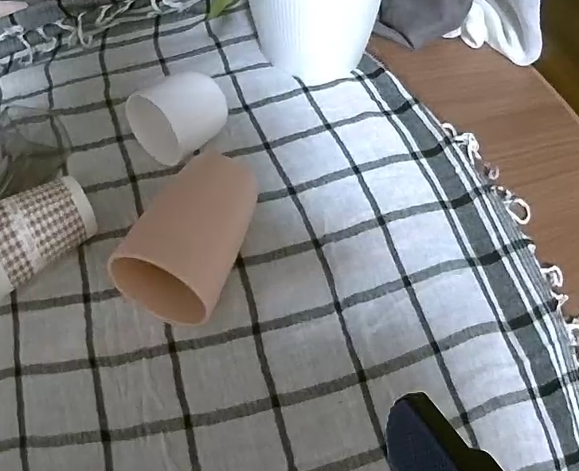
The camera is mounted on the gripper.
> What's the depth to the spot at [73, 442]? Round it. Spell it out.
Twenty-eight centimetres.
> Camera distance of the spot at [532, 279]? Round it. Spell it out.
Thirty-six centimetres.
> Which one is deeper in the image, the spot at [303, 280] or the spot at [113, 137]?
The spot at [113, 137].
